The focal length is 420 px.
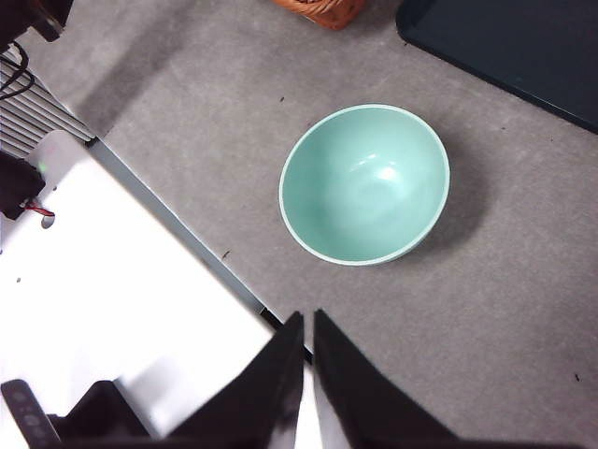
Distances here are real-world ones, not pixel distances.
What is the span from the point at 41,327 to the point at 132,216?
0.460 ft

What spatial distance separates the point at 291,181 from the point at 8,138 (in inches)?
56.93

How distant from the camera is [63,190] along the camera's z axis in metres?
0.465

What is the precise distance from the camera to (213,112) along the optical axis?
42.9 cm

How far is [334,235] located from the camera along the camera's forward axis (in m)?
0.330

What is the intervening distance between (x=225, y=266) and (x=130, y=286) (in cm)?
9.9

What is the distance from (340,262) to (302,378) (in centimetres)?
17.8

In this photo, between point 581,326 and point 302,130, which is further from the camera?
point 302,130

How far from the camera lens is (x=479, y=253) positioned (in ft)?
0.996

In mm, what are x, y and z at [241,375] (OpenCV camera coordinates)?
(-13, 31, 86)

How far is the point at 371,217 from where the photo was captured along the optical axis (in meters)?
0.337

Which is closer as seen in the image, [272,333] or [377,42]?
[272,333]

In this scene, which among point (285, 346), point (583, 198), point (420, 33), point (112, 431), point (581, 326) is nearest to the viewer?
point (285, 346)

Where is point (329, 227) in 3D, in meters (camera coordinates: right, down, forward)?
(0.018, 0.004, 0.333)

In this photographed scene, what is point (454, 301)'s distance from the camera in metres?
0.299

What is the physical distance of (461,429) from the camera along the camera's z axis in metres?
0.274

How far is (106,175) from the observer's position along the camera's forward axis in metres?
0.451

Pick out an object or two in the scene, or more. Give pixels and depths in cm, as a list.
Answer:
- bowl [363,181]: 34.7 cm
